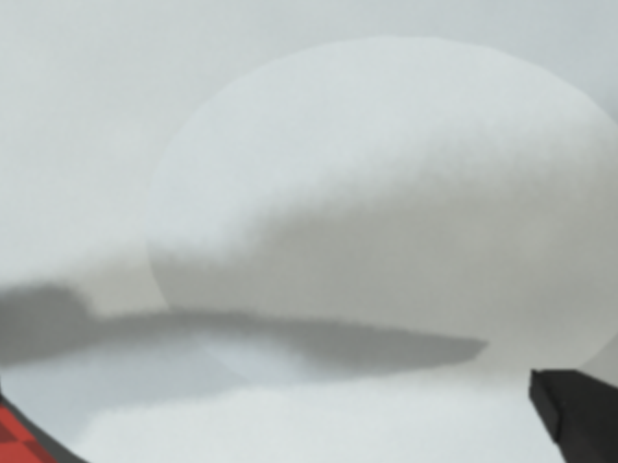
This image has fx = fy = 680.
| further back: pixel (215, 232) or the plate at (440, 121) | pixel (215, 232) |
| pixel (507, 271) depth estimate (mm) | 130 |
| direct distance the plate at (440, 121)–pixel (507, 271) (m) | 0.036 |
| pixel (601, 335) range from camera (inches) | 5.4 |
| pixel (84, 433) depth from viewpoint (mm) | 156 |
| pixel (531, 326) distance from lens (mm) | 139 |
